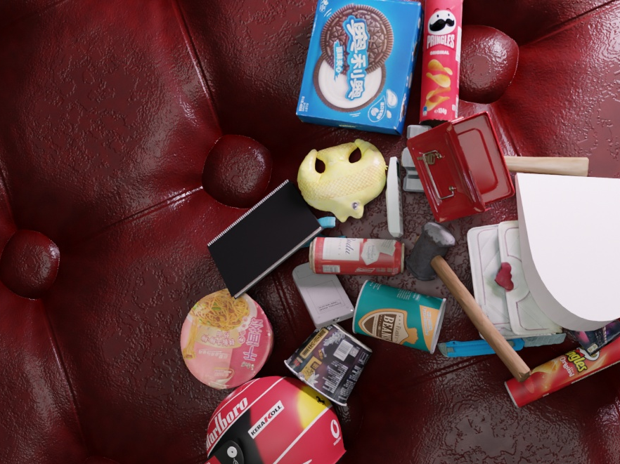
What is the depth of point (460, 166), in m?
1.014
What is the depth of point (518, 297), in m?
1.049
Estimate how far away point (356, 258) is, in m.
1.134
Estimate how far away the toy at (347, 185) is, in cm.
119.3
